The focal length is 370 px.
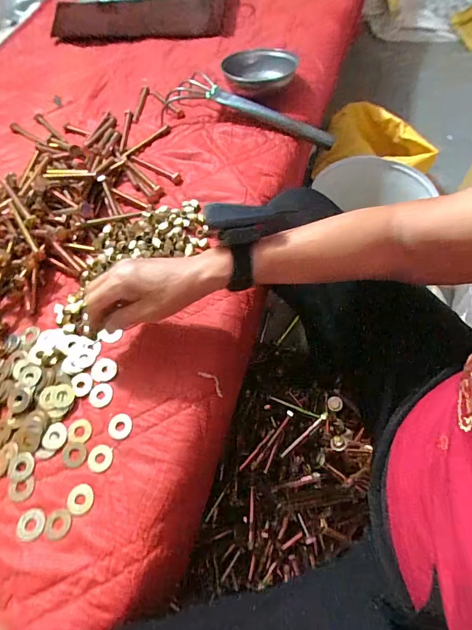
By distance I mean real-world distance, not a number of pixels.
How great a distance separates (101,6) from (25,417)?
2.990ft

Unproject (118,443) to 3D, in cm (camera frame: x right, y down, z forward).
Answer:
(-12.2, 13.0, 38.9)

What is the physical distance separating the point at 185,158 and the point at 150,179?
69mm

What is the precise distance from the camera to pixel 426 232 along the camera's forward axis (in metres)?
0.327

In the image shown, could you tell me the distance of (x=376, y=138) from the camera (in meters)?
1.124

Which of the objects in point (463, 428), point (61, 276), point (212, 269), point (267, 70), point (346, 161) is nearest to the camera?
point (463, 428)

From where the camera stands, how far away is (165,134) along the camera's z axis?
629 millimetres

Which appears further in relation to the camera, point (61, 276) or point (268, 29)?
point (268, 29)

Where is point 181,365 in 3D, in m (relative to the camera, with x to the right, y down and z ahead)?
(-0.064, 0.056, 0.430)

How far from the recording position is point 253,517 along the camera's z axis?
0.574 metres

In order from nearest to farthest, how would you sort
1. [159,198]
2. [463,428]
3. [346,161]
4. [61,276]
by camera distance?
[463,428], [61,276], [159,198], [346,161]

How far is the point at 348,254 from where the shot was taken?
1.229 feet

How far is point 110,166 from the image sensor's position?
0.567 meters

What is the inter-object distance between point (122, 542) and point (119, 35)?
0.984m

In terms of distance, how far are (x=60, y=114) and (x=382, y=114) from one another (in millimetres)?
922

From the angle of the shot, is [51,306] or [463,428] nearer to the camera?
[463,428]

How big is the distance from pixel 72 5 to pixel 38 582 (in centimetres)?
101.2

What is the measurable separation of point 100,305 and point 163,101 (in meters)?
0.500

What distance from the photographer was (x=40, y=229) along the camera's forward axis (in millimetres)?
479

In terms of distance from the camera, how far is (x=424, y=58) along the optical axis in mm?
1791

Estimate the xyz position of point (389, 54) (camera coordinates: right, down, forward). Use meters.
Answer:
(0.692, -1.185, 1.652)

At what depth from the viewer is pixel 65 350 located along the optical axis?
43.3 centimetres

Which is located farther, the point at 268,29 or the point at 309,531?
the point at 268,29
